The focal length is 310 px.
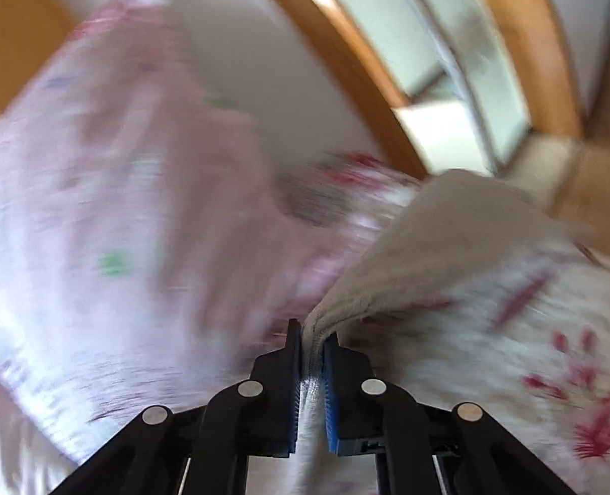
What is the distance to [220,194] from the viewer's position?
23.1 centimetres

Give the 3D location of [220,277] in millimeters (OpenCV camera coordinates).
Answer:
(-62, 22, 221)

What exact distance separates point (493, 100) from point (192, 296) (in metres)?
1.397

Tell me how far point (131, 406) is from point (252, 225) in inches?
7.74

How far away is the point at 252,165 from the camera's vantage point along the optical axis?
26.5 cm

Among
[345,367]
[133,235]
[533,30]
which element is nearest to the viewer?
[345,367]

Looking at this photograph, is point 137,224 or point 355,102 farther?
point 355,102

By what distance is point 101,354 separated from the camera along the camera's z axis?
202 mm

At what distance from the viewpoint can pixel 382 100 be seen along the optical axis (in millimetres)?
433

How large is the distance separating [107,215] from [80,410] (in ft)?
0.652

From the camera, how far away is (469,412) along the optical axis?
0.061 metres

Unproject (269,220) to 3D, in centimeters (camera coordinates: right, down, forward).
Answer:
(-3.0, -2.2, 25.4)

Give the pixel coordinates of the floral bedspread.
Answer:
(563, 376)

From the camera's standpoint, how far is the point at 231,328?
0.725 ft

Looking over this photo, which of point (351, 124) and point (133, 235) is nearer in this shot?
point (133, 235)

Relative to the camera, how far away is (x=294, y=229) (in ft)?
0.869

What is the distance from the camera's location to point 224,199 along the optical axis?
0.232 metres

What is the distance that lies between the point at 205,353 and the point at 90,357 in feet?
0.349
